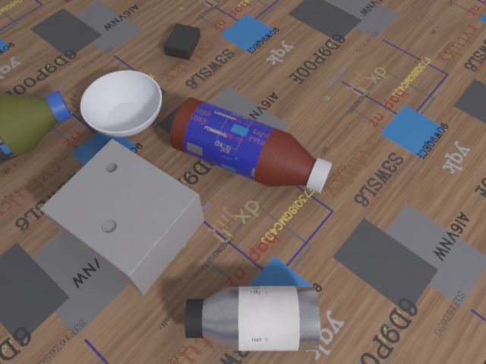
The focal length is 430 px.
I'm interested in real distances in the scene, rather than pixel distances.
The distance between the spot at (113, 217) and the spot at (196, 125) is 0.112 metres.
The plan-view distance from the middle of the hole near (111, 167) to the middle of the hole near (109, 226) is 0.055 metres.
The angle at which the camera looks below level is 60 degrees.
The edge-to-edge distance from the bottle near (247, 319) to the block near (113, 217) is 0.040 metres.
